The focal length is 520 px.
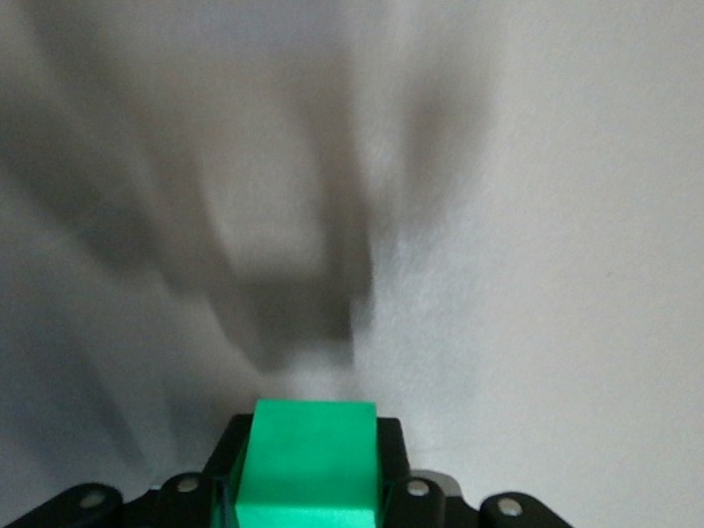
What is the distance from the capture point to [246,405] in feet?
0.676

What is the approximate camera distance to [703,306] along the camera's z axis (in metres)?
0.183

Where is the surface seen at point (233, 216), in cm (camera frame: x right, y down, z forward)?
(-3.7, -1.5, 16.2)

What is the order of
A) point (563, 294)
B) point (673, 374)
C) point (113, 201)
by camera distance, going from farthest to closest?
point (673, 374) > point (563, 294) > point (113, 201)

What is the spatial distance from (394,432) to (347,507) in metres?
0.031

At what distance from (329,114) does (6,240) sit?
11.3cm

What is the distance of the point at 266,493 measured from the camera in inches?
4.91

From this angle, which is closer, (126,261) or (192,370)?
(126,261)

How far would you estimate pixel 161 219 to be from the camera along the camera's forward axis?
162mm

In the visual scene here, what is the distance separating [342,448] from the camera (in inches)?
5.37

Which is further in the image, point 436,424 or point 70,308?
point 436,424

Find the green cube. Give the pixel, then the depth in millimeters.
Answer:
[309, 487], 127 millimeters

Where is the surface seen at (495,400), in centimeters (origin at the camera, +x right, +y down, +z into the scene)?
(5.7, 5.4, 20.6)

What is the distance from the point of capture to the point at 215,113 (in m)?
0.145

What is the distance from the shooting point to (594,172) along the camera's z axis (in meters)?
0.156

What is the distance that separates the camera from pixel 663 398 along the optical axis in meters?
0.207

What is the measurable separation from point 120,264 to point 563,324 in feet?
0.509

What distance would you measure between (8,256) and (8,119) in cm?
4.8
